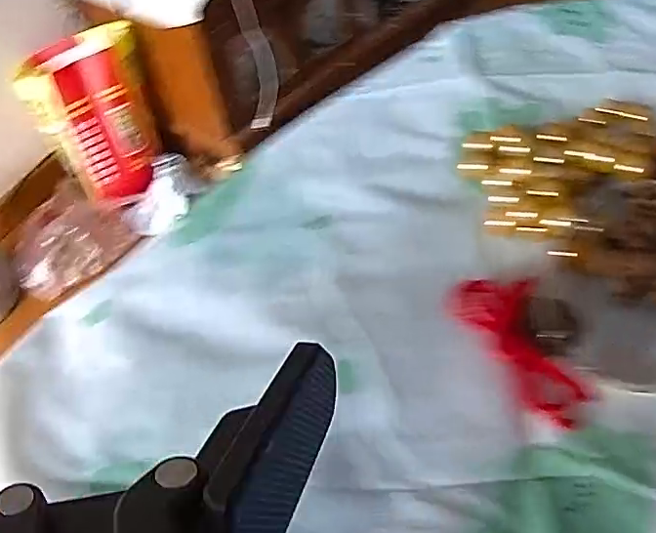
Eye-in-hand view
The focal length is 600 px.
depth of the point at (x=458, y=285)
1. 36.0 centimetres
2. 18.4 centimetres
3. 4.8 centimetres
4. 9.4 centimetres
2

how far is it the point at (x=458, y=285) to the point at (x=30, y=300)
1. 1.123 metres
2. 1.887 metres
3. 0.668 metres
1

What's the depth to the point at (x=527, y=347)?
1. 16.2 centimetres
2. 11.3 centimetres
1

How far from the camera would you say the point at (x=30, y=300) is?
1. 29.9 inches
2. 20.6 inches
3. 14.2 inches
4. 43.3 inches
4

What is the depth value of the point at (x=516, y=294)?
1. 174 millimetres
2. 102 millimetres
1

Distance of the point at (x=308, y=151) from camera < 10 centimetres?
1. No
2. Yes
1

